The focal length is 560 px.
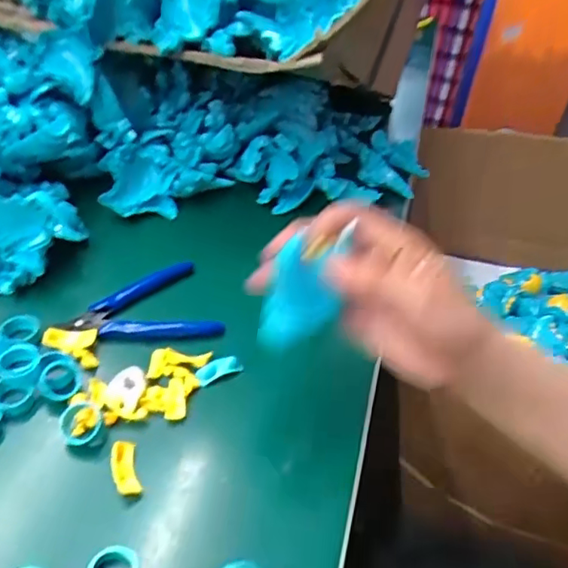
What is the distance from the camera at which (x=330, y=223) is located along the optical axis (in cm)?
30.9

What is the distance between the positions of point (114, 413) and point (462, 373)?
21.8cm

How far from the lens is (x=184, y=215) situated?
0.535 m

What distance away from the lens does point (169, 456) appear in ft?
1.147

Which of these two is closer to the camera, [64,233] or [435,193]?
[64,233]

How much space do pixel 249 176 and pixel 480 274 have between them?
0.541m

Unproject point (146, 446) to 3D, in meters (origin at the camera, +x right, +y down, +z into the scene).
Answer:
(-0.087, 0.103, 0.353)

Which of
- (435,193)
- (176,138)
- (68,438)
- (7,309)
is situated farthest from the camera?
(435,193)

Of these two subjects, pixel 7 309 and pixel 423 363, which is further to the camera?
pixel 7 309

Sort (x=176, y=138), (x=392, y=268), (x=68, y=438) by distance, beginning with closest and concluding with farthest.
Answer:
(x=392, y=268) < (x=68, y=438) < (x=176, y=138)

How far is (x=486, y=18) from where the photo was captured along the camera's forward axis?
1.250m

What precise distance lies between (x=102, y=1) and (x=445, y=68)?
137.2 centimetres

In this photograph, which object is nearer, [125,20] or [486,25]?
[125,20]

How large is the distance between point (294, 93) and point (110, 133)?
0.629ft

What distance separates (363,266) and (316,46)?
0.217m

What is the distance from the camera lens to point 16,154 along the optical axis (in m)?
0.470

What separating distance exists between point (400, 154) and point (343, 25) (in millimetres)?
221

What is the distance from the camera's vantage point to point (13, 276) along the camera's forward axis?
43.1 centimetres

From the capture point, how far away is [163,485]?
336 mm

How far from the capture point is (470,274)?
937 mm

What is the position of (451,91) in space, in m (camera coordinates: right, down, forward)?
(0.494, -0.568, 1.644)

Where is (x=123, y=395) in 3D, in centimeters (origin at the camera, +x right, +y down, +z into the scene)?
(-10.6, 7.4, 37.0)

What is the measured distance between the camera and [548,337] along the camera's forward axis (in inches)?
27.52
